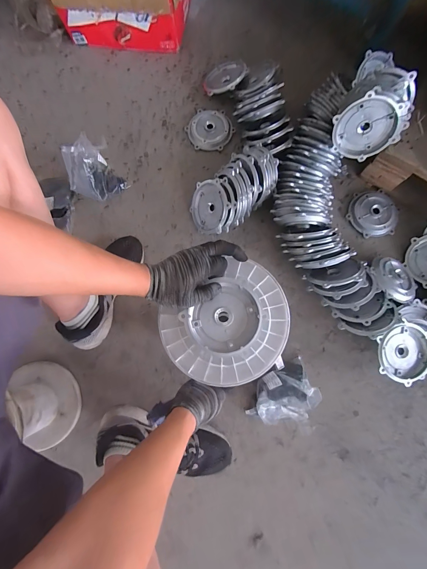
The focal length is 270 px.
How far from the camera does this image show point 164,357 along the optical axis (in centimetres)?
67.1

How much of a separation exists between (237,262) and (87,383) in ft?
1.58

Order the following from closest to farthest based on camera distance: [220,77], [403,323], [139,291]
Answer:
1. [139,291]
2. [403,323]
3. [220,77]

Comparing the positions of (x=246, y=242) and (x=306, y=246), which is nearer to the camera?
(x=306, y=246)

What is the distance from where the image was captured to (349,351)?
666 mm

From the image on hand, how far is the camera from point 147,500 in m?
0.30

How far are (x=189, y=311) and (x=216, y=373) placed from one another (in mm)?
110

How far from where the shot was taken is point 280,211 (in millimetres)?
631

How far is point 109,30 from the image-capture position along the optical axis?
801mm

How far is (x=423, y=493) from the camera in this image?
608 mm

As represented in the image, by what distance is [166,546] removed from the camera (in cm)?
59.9

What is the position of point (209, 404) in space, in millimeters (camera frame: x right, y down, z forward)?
(-8, 214, 478)

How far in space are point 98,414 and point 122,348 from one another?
16.4 cm

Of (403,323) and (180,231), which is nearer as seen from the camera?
(403,323)

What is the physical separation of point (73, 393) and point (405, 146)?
997mm

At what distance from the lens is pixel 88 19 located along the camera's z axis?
0.77 metres

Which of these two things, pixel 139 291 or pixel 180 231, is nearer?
pixel 139 291

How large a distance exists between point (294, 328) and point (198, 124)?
24.82 inches

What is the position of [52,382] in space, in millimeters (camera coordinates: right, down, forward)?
(-405, 246, 675)

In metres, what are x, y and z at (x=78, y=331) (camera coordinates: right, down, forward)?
(-0.292, 0.102, 0.580)

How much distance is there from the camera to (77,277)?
31.8 centimetres

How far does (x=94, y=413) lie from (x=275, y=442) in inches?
17.24

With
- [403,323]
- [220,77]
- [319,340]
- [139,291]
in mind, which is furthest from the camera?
[220,77]
